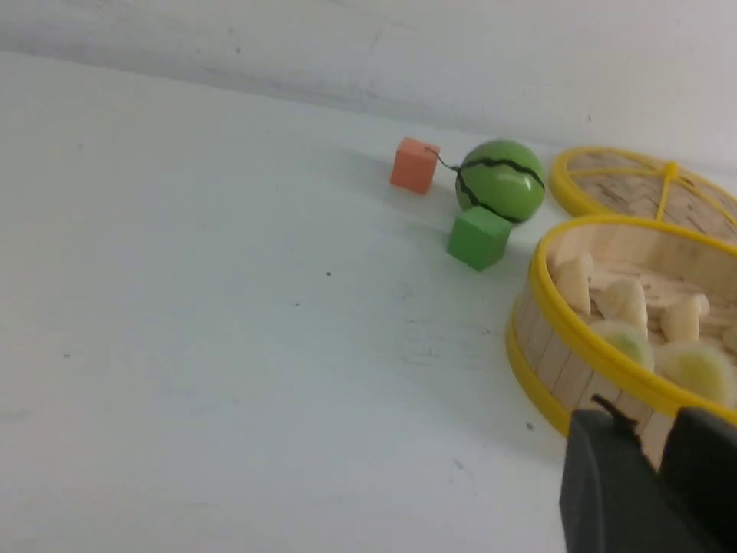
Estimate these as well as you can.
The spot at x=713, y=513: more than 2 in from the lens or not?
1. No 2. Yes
2
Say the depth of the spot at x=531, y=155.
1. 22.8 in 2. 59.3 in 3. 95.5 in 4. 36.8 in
1
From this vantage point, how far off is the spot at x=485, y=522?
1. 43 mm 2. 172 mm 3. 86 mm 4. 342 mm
4
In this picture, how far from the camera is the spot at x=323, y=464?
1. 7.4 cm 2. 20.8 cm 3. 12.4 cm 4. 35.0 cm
4
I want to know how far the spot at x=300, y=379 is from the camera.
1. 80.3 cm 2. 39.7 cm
2
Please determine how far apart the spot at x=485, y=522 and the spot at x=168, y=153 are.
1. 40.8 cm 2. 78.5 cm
1
